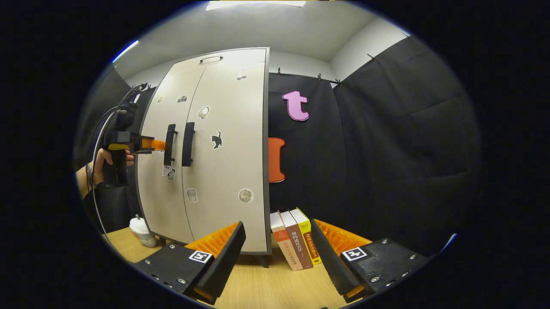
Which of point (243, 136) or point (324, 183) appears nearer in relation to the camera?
point (243, 136)

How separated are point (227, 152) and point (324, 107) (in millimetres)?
818

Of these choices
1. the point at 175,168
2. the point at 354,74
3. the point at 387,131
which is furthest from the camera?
the point at 354,74

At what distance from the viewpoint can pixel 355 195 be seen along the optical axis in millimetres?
740

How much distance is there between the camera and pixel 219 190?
13.66 inches

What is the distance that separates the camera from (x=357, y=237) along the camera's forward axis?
8.3 centimetres

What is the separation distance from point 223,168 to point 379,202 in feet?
2.595

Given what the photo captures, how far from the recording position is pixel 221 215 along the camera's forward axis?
339 mm

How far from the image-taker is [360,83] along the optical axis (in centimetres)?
68.6

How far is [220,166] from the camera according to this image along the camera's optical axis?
354 mm

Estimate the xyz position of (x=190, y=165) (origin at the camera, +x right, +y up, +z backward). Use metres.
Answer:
(-0.247, -0.025, -0.344)

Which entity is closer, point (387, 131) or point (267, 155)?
point (267, 155)

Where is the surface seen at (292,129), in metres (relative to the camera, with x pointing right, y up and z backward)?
(0.104, 0.204, -0.842)

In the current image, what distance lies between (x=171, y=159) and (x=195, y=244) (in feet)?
1.101

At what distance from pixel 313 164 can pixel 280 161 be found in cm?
20.3

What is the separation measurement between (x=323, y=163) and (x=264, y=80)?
639mm

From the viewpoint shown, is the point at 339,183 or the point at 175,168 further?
the point at 339,183

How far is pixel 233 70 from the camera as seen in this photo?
1.311 ft

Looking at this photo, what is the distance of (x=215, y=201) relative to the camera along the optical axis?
0.342 metres

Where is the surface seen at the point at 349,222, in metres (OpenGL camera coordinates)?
(0.494, -0.490, -0.729)

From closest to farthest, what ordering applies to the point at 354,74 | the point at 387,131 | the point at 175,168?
the point at 175,168 → the point at 387,131 → the point at 354,74

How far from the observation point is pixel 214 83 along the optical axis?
38.4 cm

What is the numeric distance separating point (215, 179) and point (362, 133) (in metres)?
0.841
